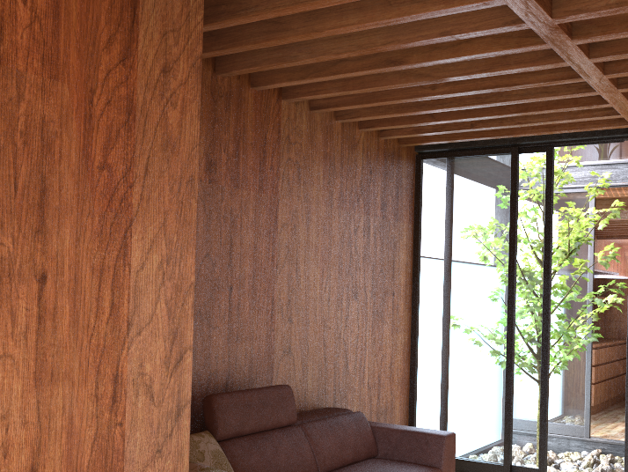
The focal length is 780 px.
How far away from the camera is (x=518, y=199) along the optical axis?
5.34m

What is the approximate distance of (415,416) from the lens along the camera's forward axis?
18.3 feet

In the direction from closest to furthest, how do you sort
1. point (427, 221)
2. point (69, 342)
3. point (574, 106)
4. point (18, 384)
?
point (18, 384) → point (69, 342) → point (574, 106) → point (427, 221)

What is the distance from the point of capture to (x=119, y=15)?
2.26 meters

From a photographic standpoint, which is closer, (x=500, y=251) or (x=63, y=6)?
(x=63, y=6)

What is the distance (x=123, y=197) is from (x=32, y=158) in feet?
1.02

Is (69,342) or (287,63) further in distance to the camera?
(287,63)

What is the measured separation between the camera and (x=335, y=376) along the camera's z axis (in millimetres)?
4768

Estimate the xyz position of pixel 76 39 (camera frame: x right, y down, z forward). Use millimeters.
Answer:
(-632, -523, 2133)

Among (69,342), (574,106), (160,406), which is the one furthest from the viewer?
(574,106)

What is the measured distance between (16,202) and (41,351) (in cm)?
39

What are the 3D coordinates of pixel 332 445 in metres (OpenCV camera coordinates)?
(0.10, 1.10, 4.07)

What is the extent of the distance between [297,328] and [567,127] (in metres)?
2.10

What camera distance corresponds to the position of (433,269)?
5.60 metres

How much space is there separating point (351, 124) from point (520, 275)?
1.55 metres

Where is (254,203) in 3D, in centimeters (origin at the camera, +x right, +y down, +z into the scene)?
(-31, -17, 413)

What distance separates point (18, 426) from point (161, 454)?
1.72ft

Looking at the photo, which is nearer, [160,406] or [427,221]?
[160,406]

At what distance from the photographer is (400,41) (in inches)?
131

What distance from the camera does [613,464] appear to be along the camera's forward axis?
6.41 meters

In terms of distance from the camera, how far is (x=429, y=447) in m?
4.27

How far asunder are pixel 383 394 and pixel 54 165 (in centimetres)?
365

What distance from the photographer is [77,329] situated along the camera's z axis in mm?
2107
